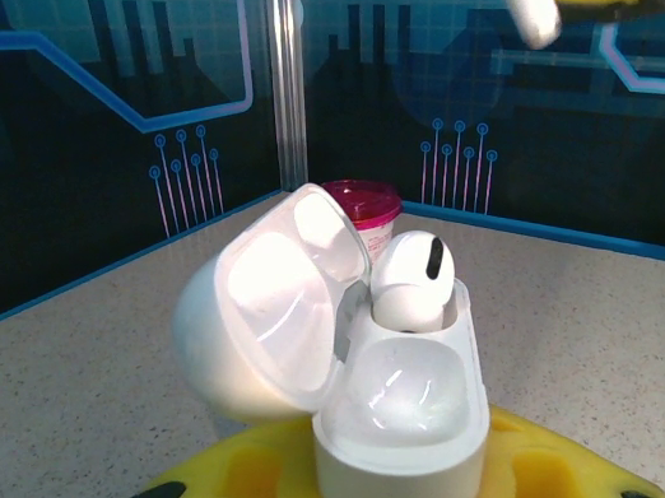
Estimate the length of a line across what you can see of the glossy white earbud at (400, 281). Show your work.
True size: about 1.4 cm
Endpoints: (371, 281), (452, 281)
Size in the image = 452 - 371 = 81 px
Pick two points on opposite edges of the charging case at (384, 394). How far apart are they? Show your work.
True size: about 4.3 cm
Endpoints: (233, 240), (477, 490)
Size in the image = sqrt((477 - 233)^2 + (490 - 240)^2) = 349 px
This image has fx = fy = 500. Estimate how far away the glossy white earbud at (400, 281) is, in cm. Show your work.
Distance from the camera = focal length * true size / size in the image = 500 * 1.4 / 81 = 8.6 cm
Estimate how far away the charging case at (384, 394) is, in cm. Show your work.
Distance from the camera = focal length * true size / size in the image = 500 * 4.3 / 349 = 6.2 cm
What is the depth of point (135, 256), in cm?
65.3
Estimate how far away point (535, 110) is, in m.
0.710
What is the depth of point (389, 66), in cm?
78.1
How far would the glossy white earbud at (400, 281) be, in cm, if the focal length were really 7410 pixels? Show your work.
Distance from the camera = focal length * true size / size in the image = 7410 * 1.4 / 81 = 128.1 cm
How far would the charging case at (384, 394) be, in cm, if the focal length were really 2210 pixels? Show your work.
Distance from the camera = focal length * true size / size in the image = 2210 * 4.3 / 349 = 27.2 cm
